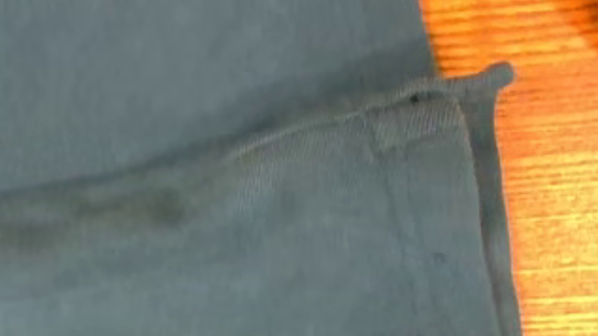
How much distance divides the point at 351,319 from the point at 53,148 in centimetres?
11.1

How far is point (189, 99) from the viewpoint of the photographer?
0.196 meters

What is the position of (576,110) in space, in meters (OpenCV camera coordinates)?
(0.083, -0.017, 0.198)

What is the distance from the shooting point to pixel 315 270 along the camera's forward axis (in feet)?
0.635

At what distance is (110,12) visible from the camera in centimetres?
19.7

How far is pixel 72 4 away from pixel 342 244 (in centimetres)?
11.6

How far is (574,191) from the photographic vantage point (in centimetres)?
19.7

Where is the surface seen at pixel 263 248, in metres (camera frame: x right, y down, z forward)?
(-0.012, 0.026, 0.194)

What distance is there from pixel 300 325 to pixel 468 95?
0.088 meters

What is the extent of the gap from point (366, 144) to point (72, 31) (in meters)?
0.101

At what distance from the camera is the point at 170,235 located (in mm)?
193

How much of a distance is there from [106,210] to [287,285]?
6.3cm

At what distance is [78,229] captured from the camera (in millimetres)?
193

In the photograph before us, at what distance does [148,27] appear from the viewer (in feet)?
0.646

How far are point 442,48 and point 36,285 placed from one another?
15.0 centimetres

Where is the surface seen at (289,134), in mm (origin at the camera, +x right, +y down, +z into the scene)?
(-4, -10, 196)

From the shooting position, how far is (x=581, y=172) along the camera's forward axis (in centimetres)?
19.7

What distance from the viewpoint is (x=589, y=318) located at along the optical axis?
0.195 m
